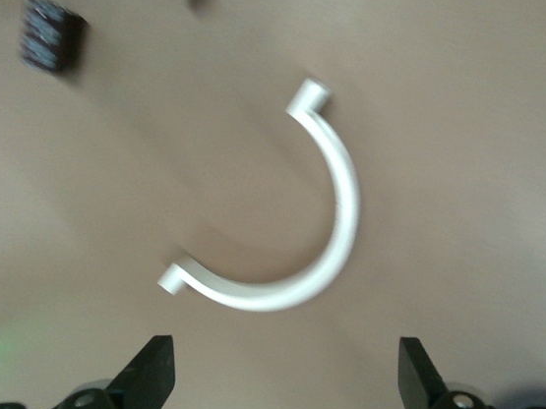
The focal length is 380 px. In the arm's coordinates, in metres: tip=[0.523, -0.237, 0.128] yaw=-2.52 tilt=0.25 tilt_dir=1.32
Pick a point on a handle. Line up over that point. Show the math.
Handle: at (327, 259)
Spot straight below the gripper: (325, 263)
Offset right in the picture ~ 0.002 m
Offset up in the picture ~ 0.003 m
Picture right, in the arm's axes = (cos(yaw), sin(yaw)) = (cos(-2.52), sin(-2.52)) = (-0.813, -0.582)
Picture up, in the arm's axes = (-sin(yaw), cos(yaw)) = (0.582, -0.813)
Move = offset right * picture right + offset up * picture up = 0.002 * (-0.813, -0.582) + 0.003 * (0.582, -0.813) = (0.000, -0.004) m
Goal = tip + move = (0.523, -0.237) + (0.000, -0.004) = (0.523, -0.241) m
Length of the move = sqrt(0.000**2 + (-0.004)**2) = 0.004 m
Lined up already (within 0.02 m)? 0.004 < 0.02, so yes
